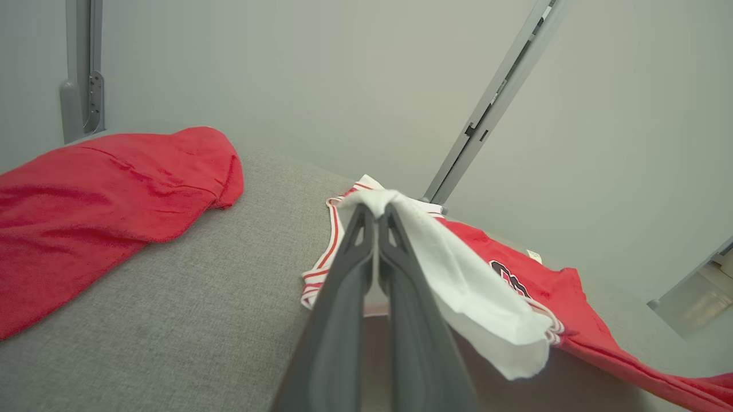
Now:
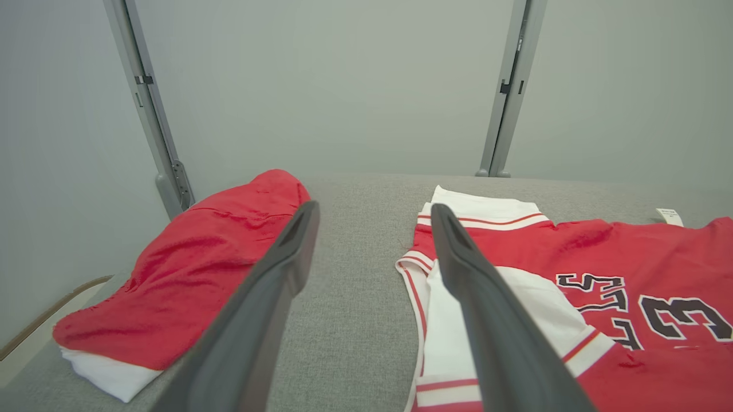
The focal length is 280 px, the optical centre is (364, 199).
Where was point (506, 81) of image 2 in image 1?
[473, 125]
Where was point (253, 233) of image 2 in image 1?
[155, 201]
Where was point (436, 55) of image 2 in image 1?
[420, 75]
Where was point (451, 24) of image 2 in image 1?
[445, 52]
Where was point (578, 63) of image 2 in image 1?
[535, 134]
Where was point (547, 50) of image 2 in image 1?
[516, 112]
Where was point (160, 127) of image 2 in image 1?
[90, 27]
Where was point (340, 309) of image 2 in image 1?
[236, 325]
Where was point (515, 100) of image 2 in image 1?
[475, 145]
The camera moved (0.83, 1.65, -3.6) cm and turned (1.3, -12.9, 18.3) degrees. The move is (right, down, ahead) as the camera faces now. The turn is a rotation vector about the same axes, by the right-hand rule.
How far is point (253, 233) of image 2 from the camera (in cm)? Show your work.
Match in image 1: (155, 201)
Lens distortion: small
Corrected for the turn = (155, 201) rotated by (-1.3, 12.9, -18.3) degrees = (249, 255)
Shift in y = 255 - 233 = 22 px
Pixels from centre = 255 - 199 = 56 px
Depth = (focal length * move down - pixels from centre * move ahead) / shift = (280 * 1.65 - 56 * (-3.6)) / 22 = (462 - (-201.6)) / 22 = 663.6 / 22 = 30.2 cm
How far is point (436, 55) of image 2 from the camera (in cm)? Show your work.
Match in image 1: (420, 75)
Lens distortion: small
Corrected for the turn = (420, 75) rotated by (-1.3, 12.9, -18.3) degrees = (443, 54)
Shift in x = 443 - 436 = 7 px, too small to triangulate
Estimated depth ~ 72.2 cm
